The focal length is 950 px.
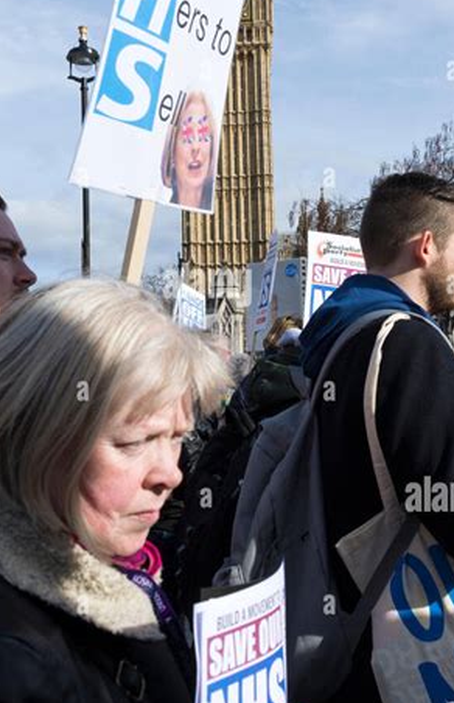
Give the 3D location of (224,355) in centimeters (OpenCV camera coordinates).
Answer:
(0, 1, 179)

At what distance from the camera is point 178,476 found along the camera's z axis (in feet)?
5.12

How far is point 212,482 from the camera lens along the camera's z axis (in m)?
3.25

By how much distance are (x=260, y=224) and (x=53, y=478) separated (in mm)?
62032

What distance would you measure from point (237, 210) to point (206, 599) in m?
62.3

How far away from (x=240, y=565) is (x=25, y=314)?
1176mm

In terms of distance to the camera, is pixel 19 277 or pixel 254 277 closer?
pixel 19 277

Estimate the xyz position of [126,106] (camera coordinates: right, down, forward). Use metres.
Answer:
(-0.33, -0.82, 3.13)

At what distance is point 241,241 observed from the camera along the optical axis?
6338 cm

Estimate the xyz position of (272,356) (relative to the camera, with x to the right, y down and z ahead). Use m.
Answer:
(0.18, 0.02, 3.68)

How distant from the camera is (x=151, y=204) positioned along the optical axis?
3152 mm

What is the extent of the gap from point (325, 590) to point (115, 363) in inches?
40.7

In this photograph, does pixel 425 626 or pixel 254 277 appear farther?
pixel 254 277

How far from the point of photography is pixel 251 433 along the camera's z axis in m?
3.22

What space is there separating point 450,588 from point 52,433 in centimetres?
121

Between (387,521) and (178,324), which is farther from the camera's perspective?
(387,521)

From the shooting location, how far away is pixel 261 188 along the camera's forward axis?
206 feet

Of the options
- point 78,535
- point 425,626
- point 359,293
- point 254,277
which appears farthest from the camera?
point 254,277

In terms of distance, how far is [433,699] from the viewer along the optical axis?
2106 millimetres

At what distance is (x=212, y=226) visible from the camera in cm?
6321

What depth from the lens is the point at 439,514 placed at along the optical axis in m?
2.15

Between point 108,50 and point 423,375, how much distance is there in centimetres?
156

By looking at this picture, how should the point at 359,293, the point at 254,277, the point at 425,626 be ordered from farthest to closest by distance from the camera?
the point at 254,277 > the point at 359,293 > the point at 425,626
